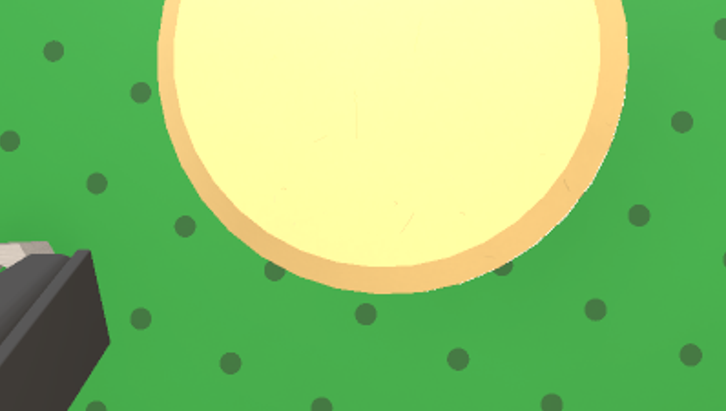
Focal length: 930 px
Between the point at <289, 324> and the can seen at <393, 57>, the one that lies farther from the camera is the point at <289, 324>.
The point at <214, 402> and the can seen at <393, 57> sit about 158 millimetres from each other.
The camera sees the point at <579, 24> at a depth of 119 millimetres.
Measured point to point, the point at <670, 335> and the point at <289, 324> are 100 millimetres apart.
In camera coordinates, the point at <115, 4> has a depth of 263 millimetres.
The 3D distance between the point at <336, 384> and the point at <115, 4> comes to 119 millimetres.
